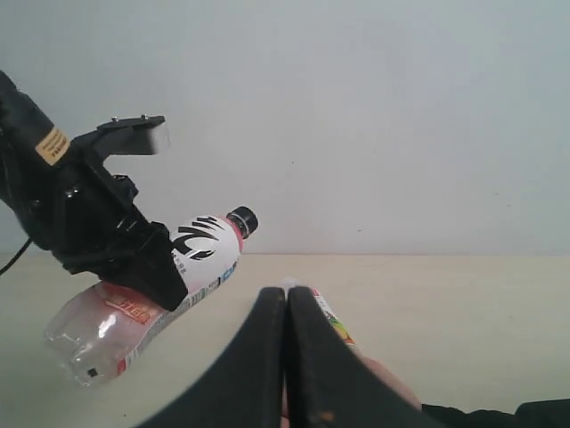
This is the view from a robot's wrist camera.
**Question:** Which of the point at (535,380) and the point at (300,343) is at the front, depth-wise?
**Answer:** The point at (300,343) is the nearer one.

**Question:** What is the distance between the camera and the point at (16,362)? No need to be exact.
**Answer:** 23 inches.

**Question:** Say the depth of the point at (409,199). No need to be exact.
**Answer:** 26 inches, roughly.

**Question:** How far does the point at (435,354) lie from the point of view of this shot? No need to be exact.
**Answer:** The camera is 19 inches from the point at (435,354).

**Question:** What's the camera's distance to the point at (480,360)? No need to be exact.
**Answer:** Roughly 19 inches.

